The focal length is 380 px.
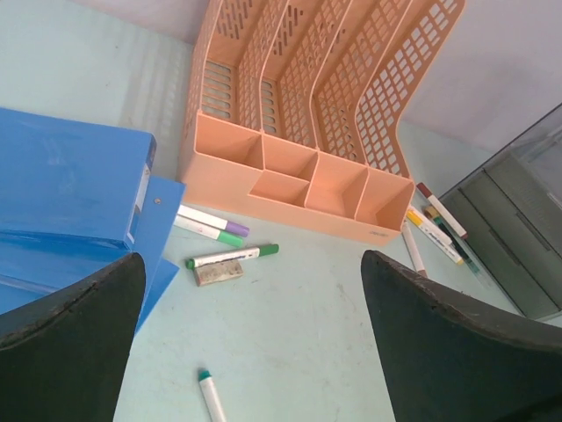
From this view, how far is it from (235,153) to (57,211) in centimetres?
21.8

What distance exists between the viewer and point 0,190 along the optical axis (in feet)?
1.136

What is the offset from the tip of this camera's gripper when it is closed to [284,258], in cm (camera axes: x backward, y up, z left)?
(-33.7, -4.3, -1.5)

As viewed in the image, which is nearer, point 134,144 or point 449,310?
point 449,310

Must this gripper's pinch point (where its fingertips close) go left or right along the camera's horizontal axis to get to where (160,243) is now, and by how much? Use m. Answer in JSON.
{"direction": "left", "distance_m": 0.111}

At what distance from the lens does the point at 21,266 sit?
1.025 feet

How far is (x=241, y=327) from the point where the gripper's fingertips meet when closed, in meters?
0.281

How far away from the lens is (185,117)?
53.2 cm

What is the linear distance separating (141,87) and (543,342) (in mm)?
575

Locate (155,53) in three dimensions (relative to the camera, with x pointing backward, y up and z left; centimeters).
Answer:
(-59.9, 25.6, 20.4)

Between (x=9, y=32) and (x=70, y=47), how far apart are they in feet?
0.249

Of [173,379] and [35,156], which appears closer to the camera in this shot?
[173,379]

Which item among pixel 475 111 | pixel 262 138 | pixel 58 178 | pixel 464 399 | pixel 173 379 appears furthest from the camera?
pixel 475 111

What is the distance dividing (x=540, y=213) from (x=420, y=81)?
27.0cm

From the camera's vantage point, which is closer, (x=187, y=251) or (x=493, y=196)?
(x=187, y=251)

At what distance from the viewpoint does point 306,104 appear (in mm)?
559

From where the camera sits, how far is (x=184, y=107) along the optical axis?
559mm

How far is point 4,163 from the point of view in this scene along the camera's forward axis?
1.199ft

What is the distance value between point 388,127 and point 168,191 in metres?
0.392

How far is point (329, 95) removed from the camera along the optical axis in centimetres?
67.9

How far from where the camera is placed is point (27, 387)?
70 mm

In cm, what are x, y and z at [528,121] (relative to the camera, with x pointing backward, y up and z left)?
(-91.3, 20.7, -57.3)

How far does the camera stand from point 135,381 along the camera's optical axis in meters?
0.329

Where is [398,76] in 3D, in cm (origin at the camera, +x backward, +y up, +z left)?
(-64.1, 22.4, -19.4)

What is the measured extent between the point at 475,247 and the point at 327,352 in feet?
1.265

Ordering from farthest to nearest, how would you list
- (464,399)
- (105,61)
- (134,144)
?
(105,61) > (134,144) > (464,399)

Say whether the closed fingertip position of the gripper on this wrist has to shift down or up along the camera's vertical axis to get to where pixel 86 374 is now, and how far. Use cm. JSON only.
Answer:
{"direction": "down", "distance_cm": 2.4}
